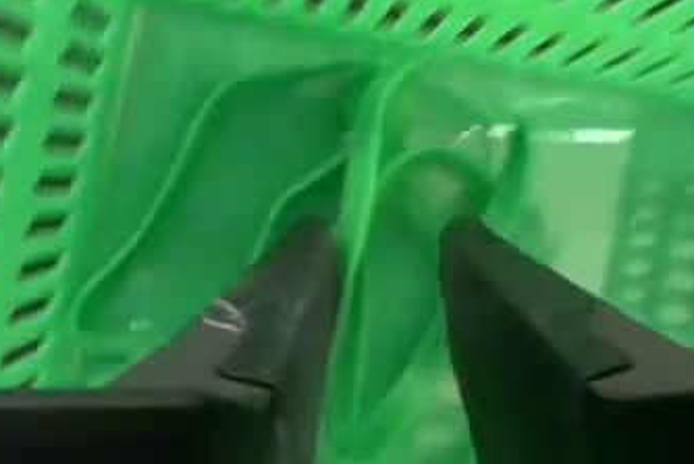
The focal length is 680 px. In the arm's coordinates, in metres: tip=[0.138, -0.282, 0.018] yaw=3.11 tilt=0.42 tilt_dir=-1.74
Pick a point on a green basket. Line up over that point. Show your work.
Green basket: pixel (358, 121)
Spot straight below the gripper: (383, 242)
Offset right in the picture ≈ -0.005 m
Offset up in the picture ≈ 0.023 m
Picture right, in the arm's axes = (cos(yaw), sin(yaw)) = (cos(3.11), sin(3.11)) = (-1.000, 0.032)
Picture up, in the arm's axes = (-sin(yaw), cos(yaw)) = (-0.032, -1.000)
Move = offset right × picture right + offset up × picture up = -0.005 × (-1.000, 0.032) + 0.023 × (-0.032, -1.000) = (0.004, -0.023) m
New position = tip + move = (0.138, -0.282) + (0.004, -0.023) = (0.142, -0.305) m
Distance to move = √(0.004² + (-0.023)²) = 0.023 m
Lined up before the move (within 0.02 m)? 0.023 ≥ 0.02, so no
